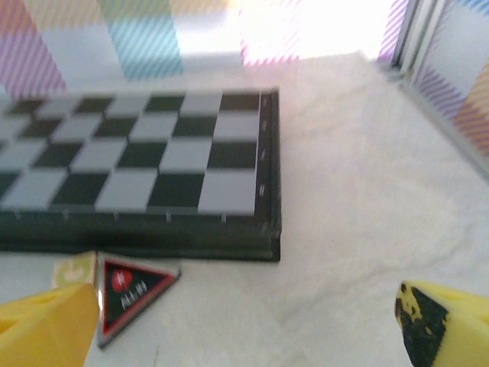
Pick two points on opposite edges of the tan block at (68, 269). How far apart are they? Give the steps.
True size ~ 3.1 cm
Edges: (53, 270), (95, 269)
Size in the image = sqrt((95 - 53)**2 + (270 - 269)**2) = 42 px
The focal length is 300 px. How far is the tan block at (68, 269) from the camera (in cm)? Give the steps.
Depth = focal length * true size / size in the image = 300 * 3.1 / 42 = 22.1 cm
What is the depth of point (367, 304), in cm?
20.2
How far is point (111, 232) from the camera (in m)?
0.211
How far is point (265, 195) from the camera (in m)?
0.220
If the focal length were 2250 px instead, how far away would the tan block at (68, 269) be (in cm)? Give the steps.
Depth = focal length * true size / size in the image = 2250 * 3.1 / 42 = 166.1 cm
